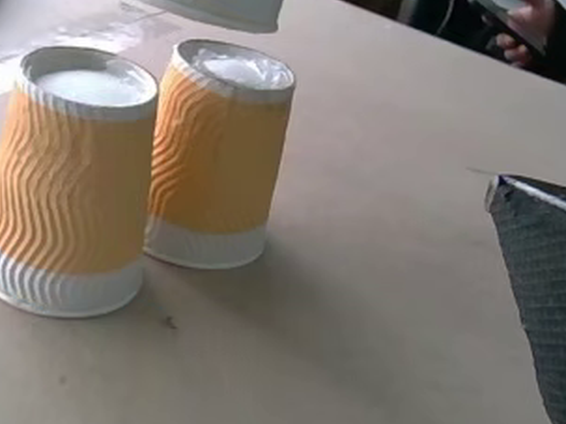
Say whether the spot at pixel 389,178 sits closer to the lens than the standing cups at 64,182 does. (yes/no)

No.

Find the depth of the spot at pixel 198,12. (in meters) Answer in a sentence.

Looking through the camera, the spot at pixel 198,12 is about 0.307 m away.

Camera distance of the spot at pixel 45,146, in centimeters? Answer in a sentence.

The depth of the spot at pixel 45,146 is 24.2 cm.

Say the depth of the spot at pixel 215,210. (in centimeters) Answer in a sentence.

Seen from the camera, the spot at pixel 215,210 lies at a depth of 30.8 cm.

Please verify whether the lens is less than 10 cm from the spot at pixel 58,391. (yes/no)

No.

